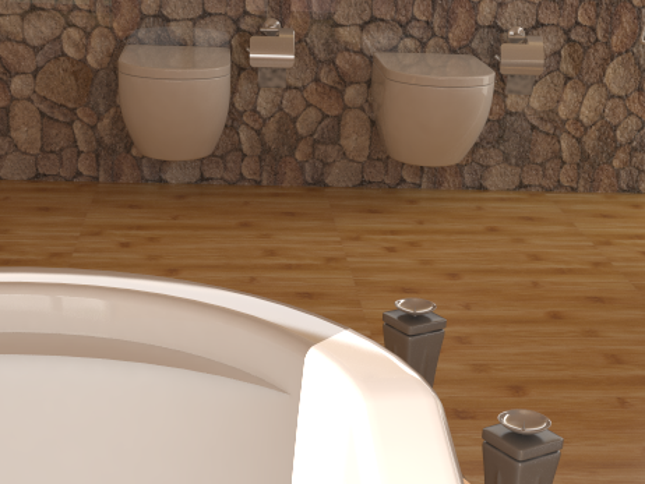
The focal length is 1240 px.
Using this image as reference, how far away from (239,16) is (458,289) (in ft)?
4.66

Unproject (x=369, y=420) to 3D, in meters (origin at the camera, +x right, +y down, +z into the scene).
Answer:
(0.04, 0.16, 1.12)

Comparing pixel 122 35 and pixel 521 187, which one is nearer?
pixel 122 35

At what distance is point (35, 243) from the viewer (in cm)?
382

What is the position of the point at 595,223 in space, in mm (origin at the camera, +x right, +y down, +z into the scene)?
(946, -62, 4315)

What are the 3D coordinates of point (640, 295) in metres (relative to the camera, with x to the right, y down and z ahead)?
(0.92, 0.15, 3.60)

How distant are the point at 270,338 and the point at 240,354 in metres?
0.05

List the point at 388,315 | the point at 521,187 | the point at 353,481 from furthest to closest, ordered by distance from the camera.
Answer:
the point at 521,187, the point at 388,315, the point at 353,481

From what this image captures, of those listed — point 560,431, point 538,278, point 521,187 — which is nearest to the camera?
point 560,431

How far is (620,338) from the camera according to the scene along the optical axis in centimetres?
326

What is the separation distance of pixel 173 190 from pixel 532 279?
1.45 metres

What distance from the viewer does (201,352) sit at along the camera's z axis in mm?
1353

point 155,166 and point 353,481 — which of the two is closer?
point 353,481

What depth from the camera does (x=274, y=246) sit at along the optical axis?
3903 mm

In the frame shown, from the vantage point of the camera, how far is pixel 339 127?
4550 millimetres

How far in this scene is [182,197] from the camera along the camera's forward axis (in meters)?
4.41

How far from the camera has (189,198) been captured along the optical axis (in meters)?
4.40

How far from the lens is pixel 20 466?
142 centimetres

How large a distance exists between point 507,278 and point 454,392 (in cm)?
90

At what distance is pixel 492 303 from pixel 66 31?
188 cm

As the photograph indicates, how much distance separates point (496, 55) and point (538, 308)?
1286mm

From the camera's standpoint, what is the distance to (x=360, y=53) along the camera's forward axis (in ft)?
14.7

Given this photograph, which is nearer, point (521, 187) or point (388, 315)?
point (388, 315)
